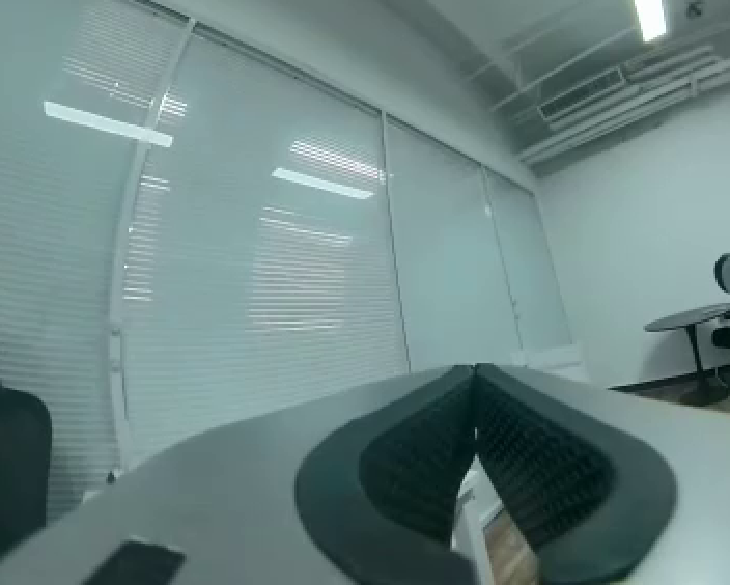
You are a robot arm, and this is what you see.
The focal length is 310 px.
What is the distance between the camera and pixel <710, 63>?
Roughly 1.16m from the viewpoint.

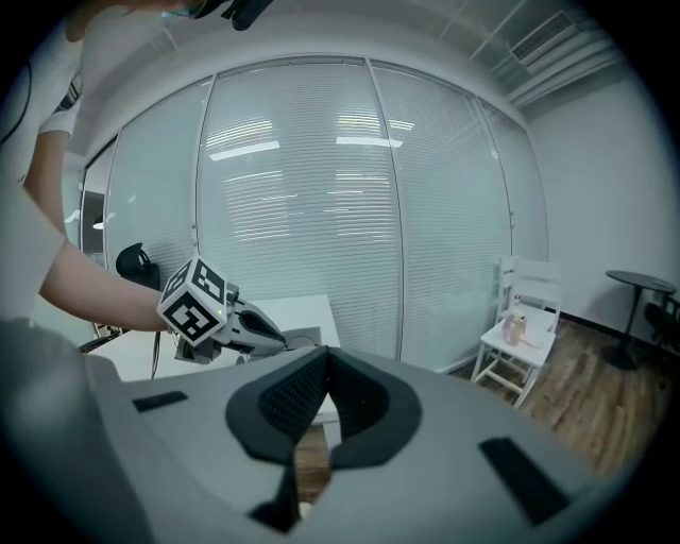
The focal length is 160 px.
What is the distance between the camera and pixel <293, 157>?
Roughly 0.70m from the viewpoint.

